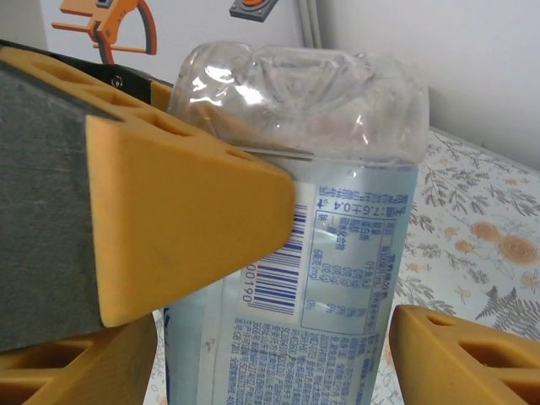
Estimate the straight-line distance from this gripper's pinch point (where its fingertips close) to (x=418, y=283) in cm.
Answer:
36.7

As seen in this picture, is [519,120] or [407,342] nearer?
[407,342]

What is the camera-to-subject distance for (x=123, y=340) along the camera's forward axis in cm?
7.6

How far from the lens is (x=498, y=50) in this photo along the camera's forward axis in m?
0.479

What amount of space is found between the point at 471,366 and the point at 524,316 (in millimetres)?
384

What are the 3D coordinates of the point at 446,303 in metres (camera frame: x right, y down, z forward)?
(0.204, 0.118, 0.382)

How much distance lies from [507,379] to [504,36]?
1.839ft

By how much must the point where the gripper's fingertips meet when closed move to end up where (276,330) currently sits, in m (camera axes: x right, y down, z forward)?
(0.001, -0.001, -0.009)

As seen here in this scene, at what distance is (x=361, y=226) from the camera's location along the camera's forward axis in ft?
0.257

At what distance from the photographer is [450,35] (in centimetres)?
52.8

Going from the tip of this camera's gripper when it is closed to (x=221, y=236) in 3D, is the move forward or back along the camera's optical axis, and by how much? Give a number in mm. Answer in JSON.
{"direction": "back", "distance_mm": 28}

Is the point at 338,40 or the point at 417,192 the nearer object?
the point at 417,192

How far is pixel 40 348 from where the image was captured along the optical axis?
70 millimetres

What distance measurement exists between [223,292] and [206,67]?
62 mm

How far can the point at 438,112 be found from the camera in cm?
63.0

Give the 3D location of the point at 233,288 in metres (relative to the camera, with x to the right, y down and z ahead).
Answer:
(-0.010, 0.022, 0.085)

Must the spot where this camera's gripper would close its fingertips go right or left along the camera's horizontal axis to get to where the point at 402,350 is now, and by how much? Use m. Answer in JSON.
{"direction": "right", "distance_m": 0.034}

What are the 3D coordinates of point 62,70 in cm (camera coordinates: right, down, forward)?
(-4.4, -2.7, 6.9)

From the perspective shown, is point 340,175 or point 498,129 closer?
point 340,175

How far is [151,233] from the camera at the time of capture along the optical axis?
55 mm

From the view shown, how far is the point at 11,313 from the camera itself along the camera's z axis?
0.055 meters

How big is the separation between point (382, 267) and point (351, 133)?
33mm

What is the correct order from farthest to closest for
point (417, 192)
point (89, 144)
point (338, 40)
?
1. point (338, 40)
2. point (417, 192)
3. point (89, 144)

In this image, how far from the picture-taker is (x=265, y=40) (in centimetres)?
69.1

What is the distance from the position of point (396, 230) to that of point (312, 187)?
23mm

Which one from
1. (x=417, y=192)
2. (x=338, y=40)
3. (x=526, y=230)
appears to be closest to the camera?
(x=526, y=230)

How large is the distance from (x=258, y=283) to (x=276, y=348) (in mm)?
18
